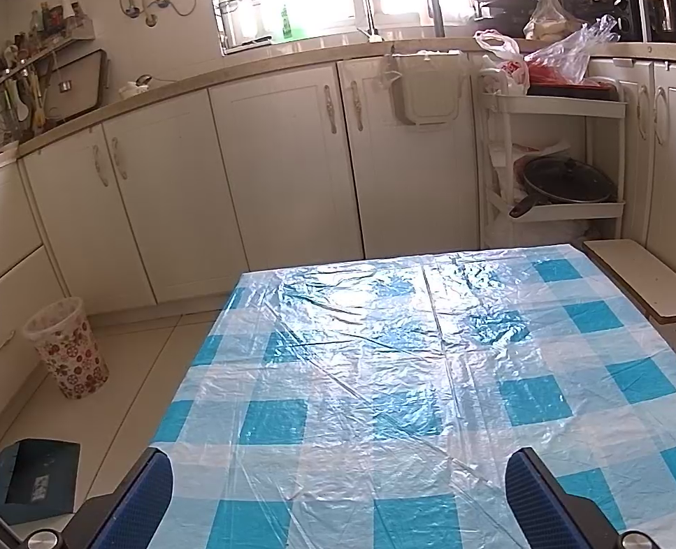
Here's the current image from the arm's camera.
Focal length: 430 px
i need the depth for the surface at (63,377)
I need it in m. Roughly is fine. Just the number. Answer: 1.04
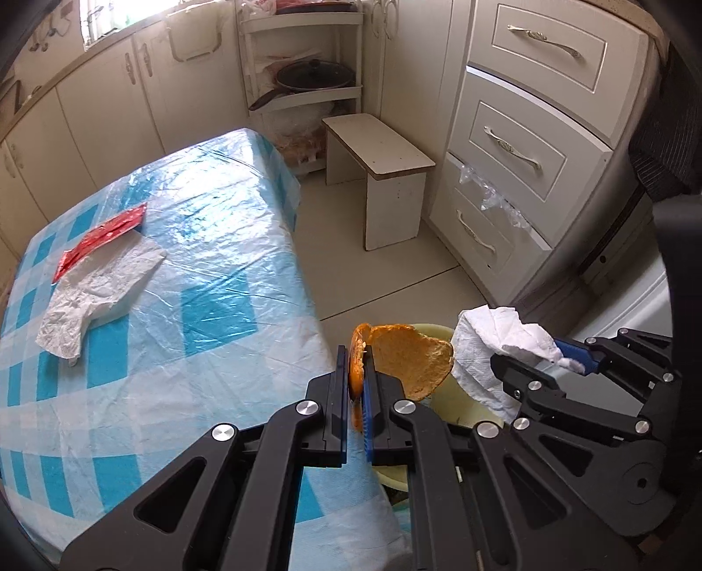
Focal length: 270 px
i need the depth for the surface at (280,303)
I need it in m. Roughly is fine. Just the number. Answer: 0.16
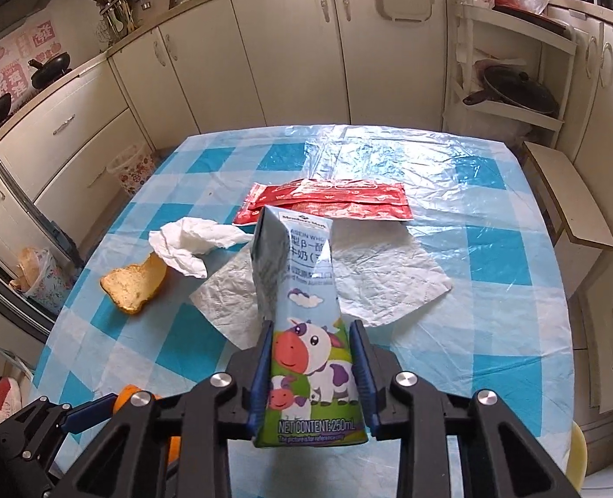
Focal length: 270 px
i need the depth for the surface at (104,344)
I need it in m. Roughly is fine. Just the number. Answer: 0.18
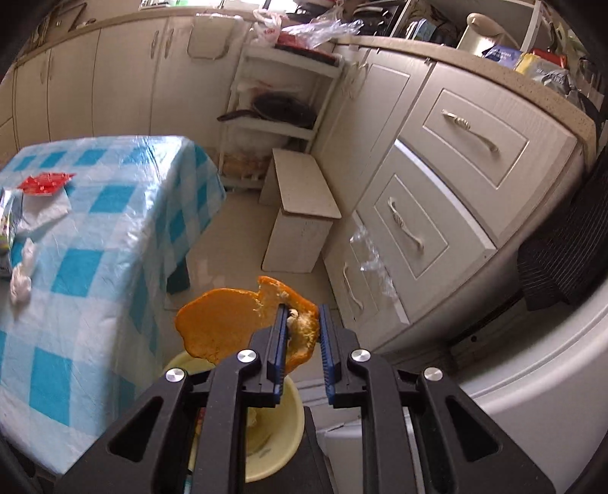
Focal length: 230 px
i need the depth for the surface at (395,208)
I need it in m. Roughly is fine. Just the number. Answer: 0.44
